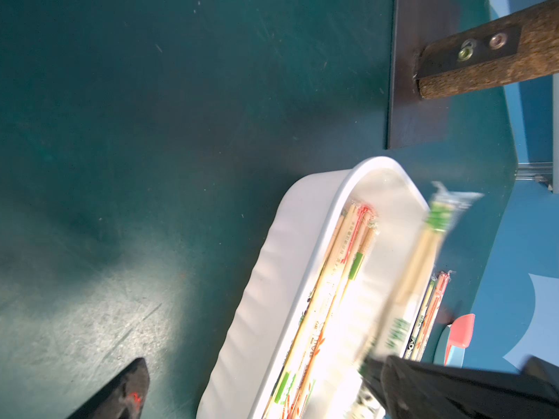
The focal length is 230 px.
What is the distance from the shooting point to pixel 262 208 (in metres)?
0.173

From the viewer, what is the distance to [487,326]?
60.9 cm

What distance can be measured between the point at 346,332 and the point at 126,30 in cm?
27.6

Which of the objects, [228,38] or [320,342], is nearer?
[228,38]

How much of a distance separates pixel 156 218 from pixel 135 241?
16 millimetres

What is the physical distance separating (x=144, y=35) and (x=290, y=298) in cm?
14.5

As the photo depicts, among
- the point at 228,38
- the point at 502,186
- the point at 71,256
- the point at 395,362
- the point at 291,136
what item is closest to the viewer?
the point at 395,362

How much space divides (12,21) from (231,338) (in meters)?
0.185

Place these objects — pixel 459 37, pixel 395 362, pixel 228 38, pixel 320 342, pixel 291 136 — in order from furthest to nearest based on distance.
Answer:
pixel 459 37
pixel 320 342
pixel 291 136
pixel 228 38
pixel 395 362

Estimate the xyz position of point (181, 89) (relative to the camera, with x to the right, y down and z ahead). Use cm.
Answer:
(-5.4, -6.1, 12.7)

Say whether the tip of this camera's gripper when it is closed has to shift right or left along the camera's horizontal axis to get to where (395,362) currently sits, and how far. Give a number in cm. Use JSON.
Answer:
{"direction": "right", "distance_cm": 4.7}

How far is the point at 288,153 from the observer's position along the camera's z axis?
0.588ft

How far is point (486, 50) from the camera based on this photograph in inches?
8.75

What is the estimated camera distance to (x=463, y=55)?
0.233 metres

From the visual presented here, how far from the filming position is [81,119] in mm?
103

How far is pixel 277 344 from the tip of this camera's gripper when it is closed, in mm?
29

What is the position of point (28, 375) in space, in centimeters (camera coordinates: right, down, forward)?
(-12.2, 7.5, 10.3)

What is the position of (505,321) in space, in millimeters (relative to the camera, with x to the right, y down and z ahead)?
(552, 257, 596)

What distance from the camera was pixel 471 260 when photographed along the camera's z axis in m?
0.534

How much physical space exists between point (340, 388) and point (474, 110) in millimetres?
429

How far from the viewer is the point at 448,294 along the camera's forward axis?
1.580 feet

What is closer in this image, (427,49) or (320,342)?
(320,342)

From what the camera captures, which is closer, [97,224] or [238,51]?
[97,224]

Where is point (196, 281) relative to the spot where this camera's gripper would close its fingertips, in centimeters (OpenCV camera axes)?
(-4.9, -1.0, 5.7)

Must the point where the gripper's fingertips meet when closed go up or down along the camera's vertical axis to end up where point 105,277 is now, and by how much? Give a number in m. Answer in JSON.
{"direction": "up", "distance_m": 0.020}

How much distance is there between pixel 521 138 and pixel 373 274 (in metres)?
0.603

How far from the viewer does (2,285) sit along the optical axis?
0.308ft
